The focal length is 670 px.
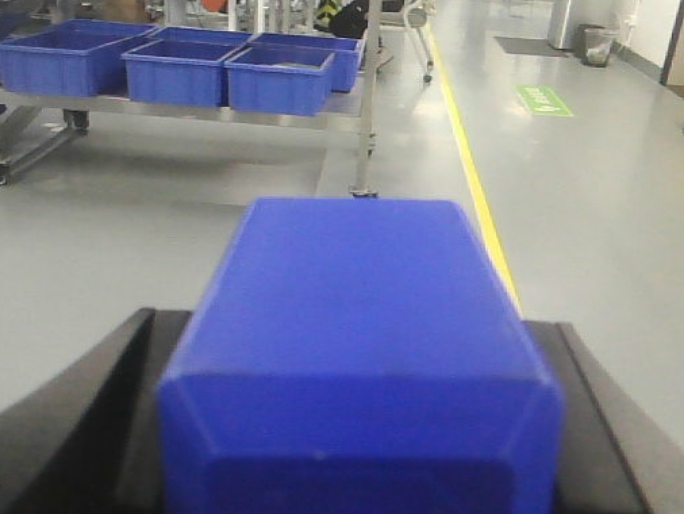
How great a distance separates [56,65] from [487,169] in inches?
73.65

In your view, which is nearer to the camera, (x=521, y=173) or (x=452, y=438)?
(x=452, y=438)

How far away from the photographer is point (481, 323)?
84 millimetres

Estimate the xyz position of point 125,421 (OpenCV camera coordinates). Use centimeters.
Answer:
(-2.9, 2.2, 9.0)

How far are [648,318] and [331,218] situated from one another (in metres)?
2.120

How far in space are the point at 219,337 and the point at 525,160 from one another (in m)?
3.301

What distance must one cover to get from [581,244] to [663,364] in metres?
0.693

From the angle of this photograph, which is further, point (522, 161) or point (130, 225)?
point (522, 161)

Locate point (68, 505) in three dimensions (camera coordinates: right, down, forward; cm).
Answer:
(-3.0, 2.7, 7.4)

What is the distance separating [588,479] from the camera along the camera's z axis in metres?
0.077

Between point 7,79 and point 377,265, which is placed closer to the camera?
point 377,265

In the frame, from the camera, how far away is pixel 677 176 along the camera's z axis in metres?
3.134

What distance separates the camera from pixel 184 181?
2.697 metres

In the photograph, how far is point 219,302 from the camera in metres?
0.087

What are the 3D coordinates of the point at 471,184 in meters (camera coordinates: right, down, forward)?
(0.564, -0.317, 2.906)

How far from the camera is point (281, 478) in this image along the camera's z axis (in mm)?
68

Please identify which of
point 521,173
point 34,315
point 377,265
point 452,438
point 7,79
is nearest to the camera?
point 452,438

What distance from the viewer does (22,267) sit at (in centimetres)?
204.5

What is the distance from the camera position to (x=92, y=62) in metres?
2.263

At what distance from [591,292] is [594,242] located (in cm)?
39.5

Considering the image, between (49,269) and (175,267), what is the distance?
14.67 inches

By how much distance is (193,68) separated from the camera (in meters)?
2.244

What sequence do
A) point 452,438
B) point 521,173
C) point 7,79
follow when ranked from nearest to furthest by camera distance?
point 452,438 → point 7,79 → point 521,173
